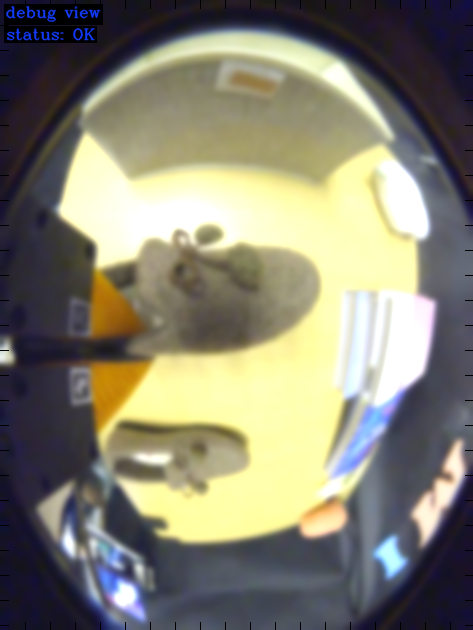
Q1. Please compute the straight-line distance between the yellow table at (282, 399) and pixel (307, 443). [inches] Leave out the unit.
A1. 5.6

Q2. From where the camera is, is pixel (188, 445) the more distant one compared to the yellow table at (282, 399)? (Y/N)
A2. N

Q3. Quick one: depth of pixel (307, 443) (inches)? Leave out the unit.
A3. 12.9

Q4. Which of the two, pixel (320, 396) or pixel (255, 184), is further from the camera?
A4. pixel (320, 396)

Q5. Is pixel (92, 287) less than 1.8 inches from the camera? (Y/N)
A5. N

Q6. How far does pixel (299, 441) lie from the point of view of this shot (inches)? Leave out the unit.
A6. 12.7

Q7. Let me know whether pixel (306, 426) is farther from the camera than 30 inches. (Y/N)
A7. N

